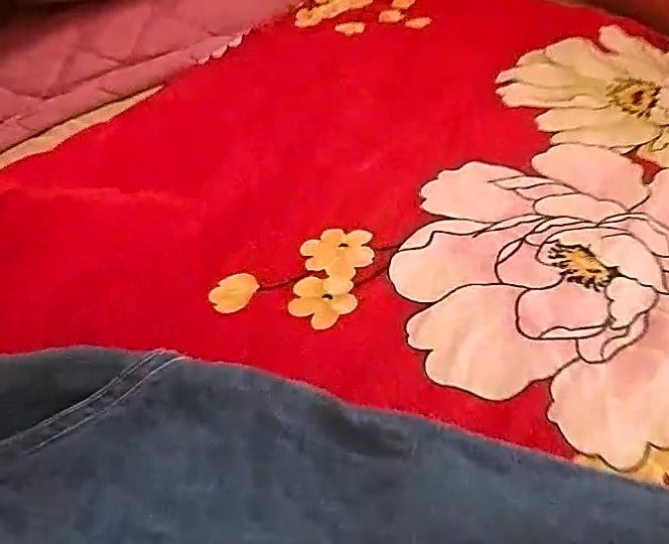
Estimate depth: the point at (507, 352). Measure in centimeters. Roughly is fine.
around 19 cm
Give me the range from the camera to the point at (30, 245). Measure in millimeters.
around 260 mm
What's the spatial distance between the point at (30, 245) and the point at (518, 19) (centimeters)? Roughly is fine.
around 32 cm
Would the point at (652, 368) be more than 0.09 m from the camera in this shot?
yes
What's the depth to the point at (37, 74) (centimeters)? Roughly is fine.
around 41 cm
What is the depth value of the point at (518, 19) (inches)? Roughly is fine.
around 15 in
